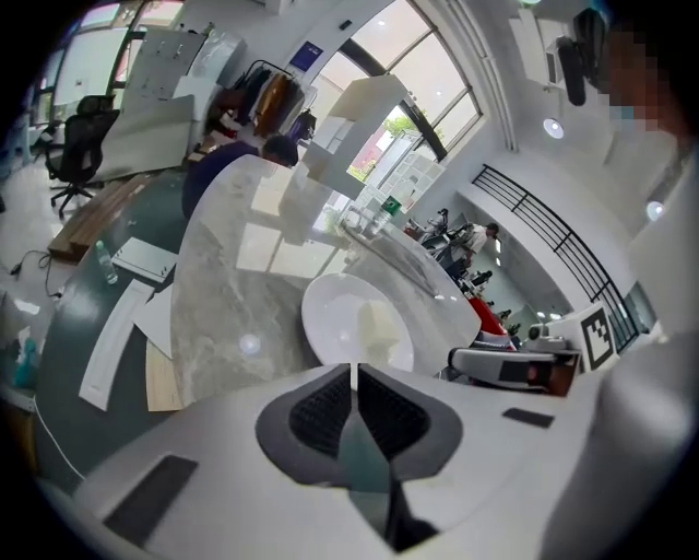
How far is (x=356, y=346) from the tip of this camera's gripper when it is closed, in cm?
5.8

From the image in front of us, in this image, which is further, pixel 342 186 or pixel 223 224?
pixel 342 186

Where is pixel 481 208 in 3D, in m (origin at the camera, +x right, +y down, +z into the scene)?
(3.609, -2.045, 3.674)

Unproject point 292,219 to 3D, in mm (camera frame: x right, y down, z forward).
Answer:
(-102, -108, 265)

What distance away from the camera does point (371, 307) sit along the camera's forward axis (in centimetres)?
20.4

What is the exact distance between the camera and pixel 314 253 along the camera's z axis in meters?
0.237

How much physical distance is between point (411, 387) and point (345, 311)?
4.99 inches

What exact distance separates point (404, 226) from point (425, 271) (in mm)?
3482

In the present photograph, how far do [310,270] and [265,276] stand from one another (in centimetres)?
6.0

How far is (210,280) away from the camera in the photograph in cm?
11.4

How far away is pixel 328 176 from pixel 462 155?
415.7cm

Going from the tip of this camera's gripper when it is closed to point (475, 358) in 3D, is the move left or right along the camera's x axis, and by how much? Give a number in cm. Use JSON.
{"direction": "right", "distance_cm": 11.4}

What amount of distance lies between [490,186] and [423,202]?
2955 mm

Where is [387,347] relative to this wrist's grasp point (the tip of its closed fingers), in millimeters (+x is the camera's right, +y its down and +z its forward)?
(33, 22, 70)

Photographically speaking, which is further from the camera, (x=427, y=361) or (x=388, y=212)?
(x=388, y=212)

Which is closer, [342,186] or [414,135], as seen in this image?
[342,186]

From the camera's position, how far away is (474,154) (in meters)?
3.245

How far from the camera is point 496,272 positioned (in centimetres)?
524.2

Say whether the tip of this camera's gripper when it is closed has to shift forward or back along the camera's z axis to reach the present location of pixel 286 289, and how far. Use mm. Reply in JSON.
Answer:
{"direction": "forward", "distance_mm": 52}

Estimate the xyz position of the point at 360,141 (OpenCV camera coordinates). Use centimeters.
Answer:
(10.0, -147.8, 143.1)

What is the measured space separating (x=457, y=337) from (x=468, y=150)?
532.9cm

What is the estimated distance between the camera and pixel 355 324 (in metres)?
0.185

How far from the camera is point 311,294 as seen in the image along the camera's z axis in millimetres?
166

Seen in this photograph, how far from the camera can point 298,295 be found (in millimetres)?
167

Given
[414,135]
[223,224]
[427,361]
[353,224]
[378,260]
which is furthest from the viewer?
[414,135]

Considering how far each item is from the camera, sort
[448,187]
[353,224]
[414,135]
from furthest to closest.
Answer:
[448,187] > [414,135] > [353,224]

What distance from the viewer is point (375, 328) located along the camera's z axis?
18.5 centimetres
